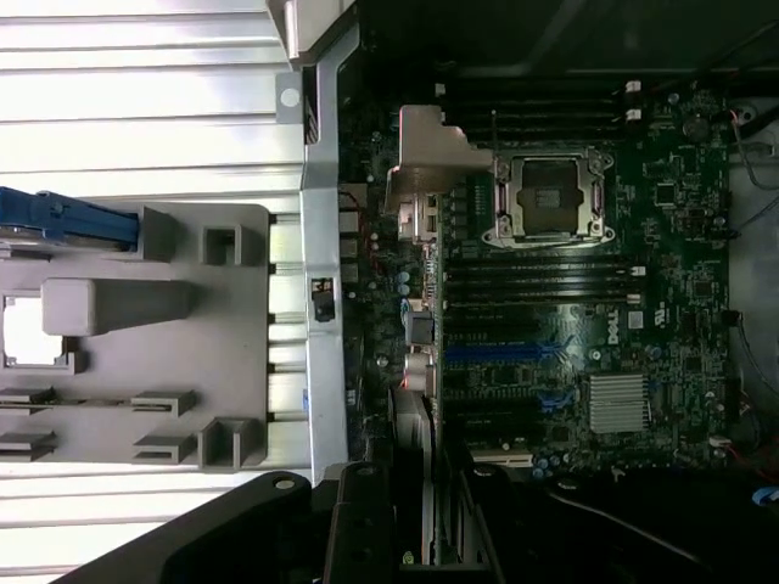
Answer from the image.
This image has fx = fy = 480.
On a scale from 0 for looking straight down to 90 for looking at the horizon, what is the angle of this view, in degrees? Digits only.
1
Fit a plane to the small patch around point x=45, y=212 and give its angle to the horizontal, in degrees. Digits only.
82
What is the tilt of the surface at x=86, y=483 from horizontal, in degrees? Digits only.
0
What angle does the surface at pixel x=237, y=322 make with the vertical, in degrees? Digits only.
88
